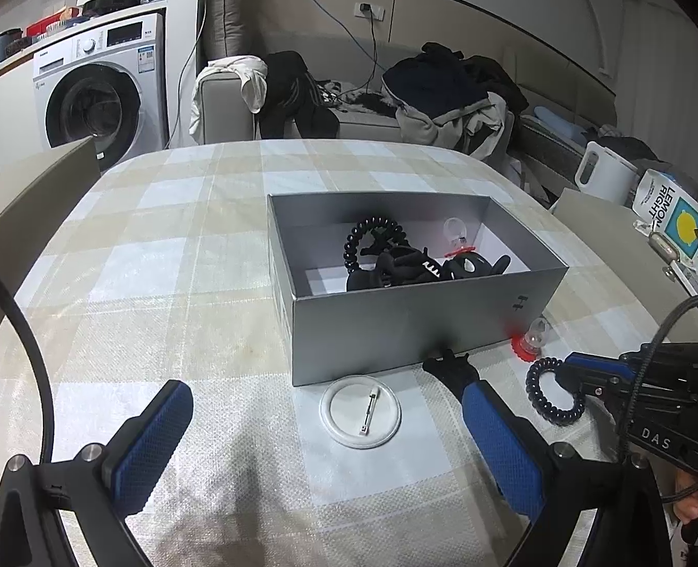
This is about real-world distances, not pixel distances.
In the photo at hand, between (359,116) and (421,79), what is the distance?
1.114 ft

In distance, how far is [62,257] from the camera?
211 mm

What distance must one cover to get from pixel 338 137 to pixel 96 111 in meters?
1.031

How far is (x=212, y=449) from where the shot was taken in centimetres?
12.7

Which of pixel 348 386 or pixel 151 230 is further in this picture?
pixel 151 230

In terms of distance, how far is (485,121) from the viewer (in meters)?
1.164

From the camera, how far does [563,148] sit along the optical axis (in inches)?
58.01

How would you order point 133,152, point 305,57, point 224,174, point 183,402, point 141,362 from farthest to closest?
point 305,57, point 133,152, point 224,174, point 141,362, point 183,402

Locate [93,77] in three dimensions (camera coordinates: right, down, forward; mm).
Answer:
(-930, -795, 703)

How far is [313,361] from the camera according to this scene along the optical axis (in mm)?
150

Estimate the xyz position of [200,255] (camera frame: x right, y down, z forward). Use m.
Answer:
(-0.120, -0.024, 0.237)

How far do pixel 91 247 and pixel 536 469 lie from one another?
34.4cm

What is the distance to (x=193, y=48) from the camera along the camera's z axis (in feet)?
2.813

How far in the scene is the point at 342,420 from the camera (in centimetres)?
14.9

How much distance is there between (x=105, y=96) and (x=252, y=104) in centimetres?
66.1

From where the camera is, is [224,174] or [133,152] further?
[133,152]

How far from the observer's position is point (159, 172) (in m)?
0.363

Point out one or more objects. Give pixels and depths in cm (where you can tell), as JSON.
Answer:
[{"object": "red toy ring", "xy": [529, 342]}, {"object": "black spiral hair tie", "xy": [552, 391]}, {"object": "lemon carton", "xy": [673, 215]}, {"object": "white round badge", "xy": [361, 417], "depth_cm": 15.2}, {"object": "washing machine", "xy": [94, 96], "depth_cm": 80.4}, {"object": "grey open box", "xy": [410, 334], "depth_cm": 16.0}]
